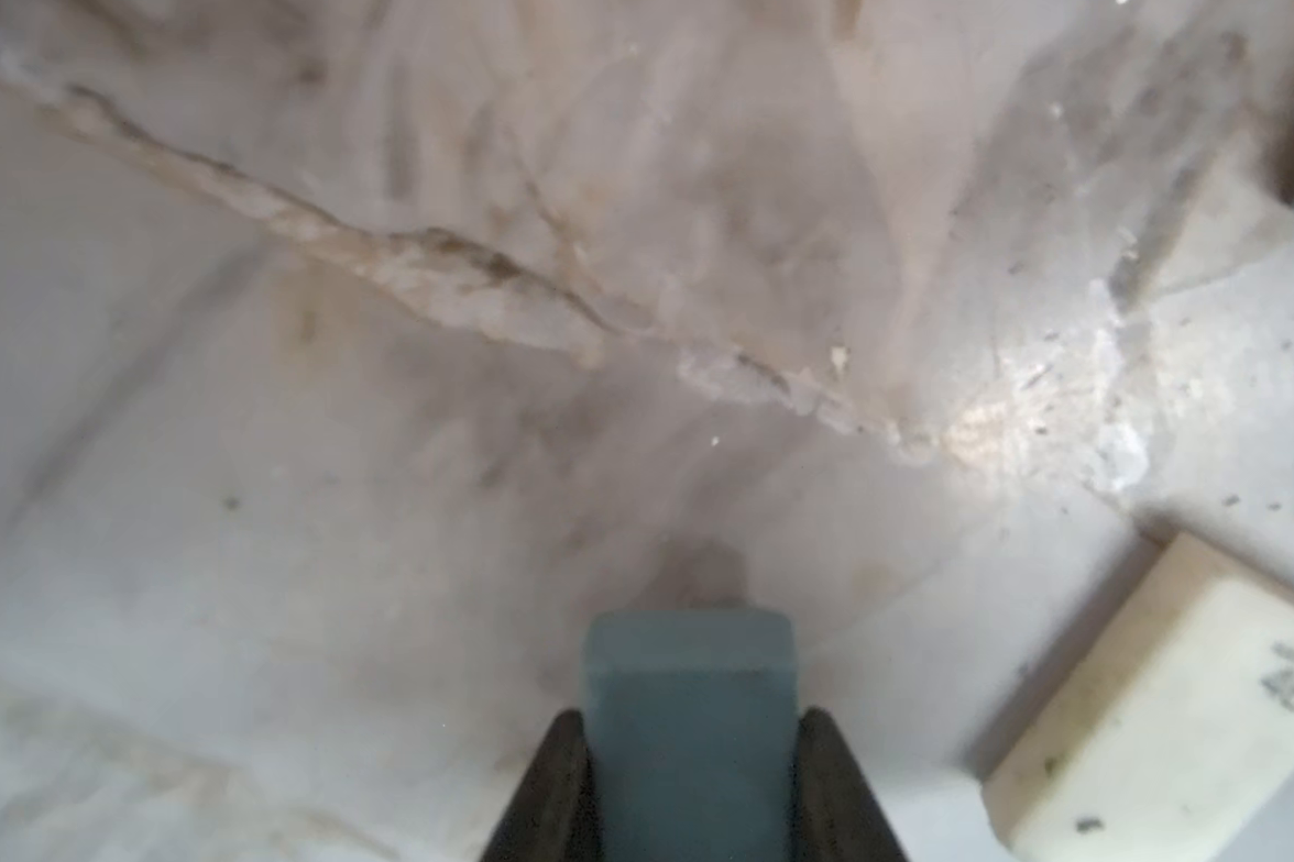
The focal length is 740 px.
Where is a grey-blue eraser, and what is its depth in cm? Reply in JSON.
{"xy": [692, 675], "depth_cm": 8.2}
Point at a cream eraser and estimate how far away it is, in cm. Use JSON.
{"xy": [1220, 675], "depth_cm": 8.5}
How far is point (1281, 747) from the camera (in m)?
0.086
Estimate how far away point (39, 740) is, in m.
0.110
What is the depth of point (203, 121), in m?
0.084
